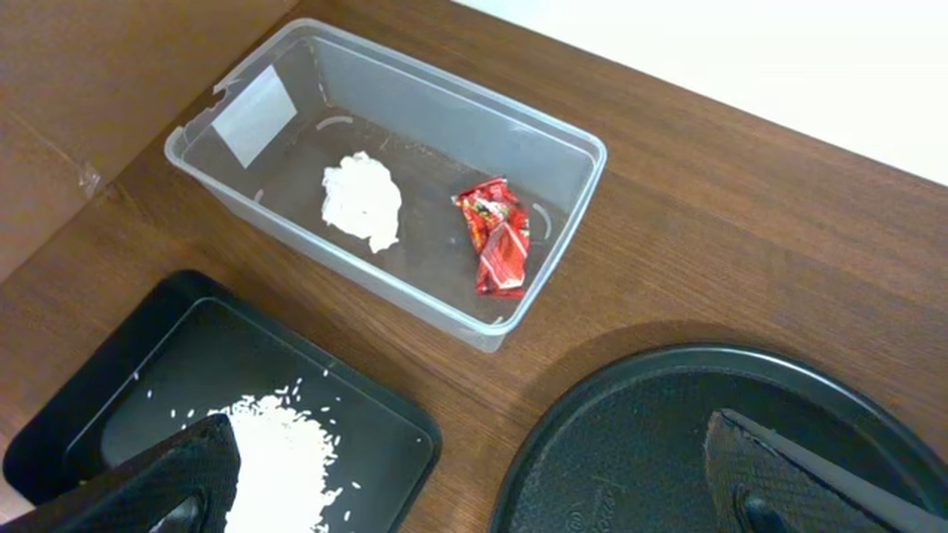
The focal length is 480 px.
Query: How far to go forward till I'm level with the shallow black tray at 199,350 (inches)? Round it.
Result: 10 in or so.
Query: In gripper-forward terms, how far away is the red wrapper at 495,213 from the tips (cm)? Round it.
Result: Around 33 cm to go.
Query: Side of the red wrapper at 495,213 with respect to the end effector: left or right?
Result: Right!
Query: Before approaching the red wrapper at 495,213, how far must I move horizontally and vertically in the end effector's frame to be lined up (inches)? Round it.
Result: In the gripper's frame, pointing the fingers straight at the red wrapper at 495,213 calls for a shift of 1 in to the right and 3 in down.
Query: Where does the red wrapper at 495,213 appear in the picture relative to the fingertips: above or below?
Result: In the picture, the red wrapper at 495,213 is above the fingertips.
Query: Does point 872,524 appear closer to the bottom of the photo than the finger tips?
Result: Yes.
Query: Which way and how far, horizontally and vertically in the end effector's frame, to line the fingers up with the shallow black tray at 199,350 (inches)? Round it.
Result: You'd move 9 in to the left and 7 in down.
